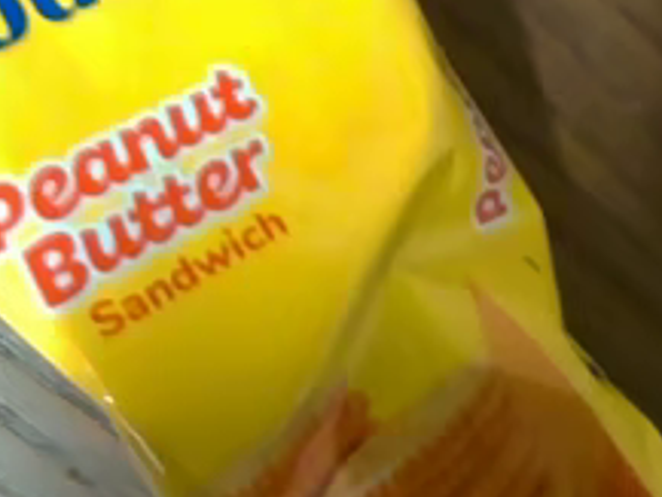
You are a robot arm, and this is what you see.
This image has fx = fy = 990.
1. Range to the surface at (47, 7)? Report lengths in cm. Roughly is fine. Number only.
8
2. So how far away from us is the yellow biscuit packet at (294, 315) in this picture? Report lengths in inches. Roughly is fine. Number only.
3
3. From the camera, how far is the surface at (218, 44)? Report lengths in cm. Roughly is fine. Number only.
8
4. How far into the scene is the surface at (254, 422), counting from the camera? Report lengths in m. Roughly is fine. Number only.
0.08
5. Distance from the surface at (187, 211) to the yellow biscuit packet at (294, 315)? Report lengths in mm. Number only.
11
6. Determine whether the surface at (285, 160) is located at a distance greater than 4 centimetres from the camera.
yes
